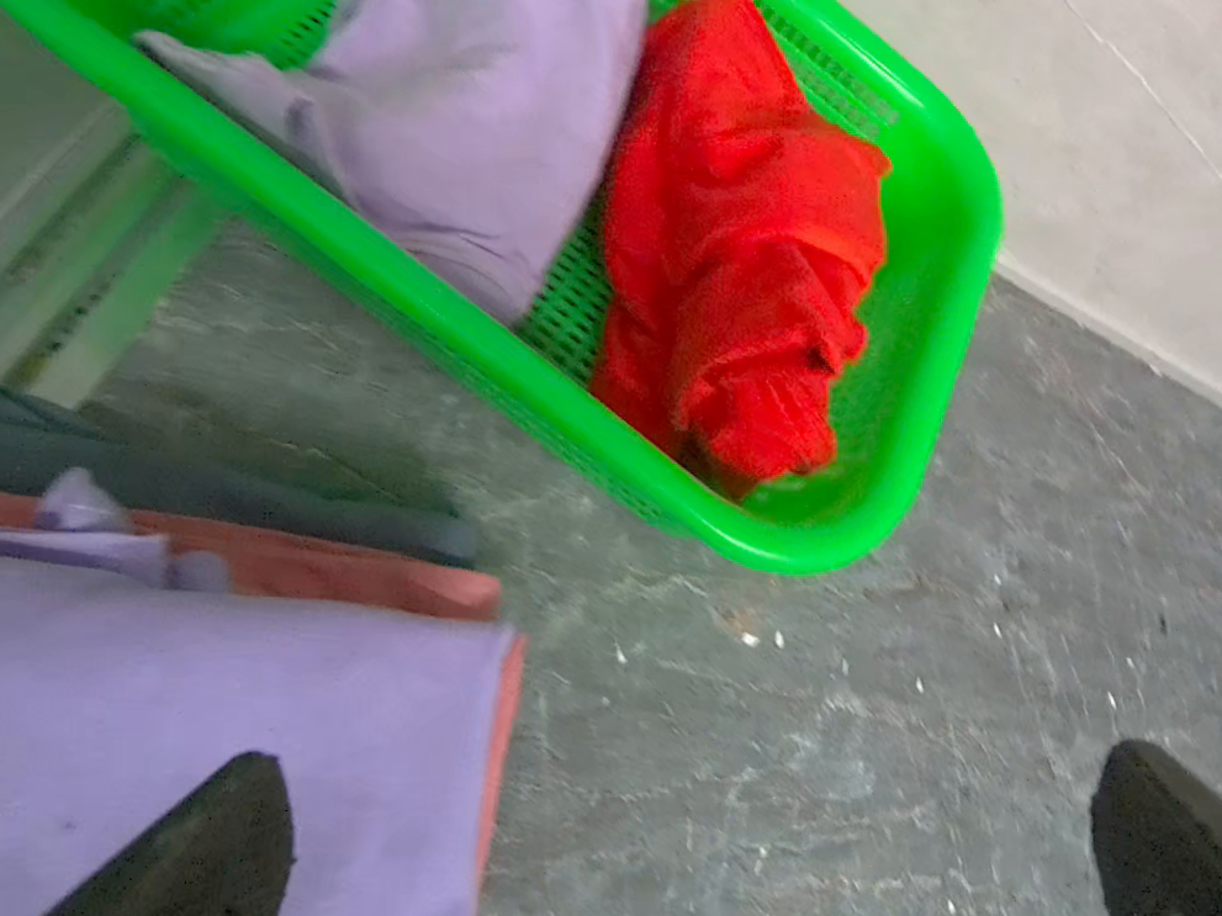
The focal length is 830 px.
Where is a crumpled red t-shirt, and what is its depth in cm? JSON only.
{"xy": [731, 210], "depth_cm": 33.2}
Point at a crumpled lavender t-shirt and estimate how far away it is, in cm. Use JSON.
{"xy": [488, 56], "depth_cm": 35.4}
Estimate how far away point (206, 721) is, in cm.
20.1
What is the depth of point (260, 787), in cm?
9.2
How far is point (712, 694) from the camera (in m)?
0.34
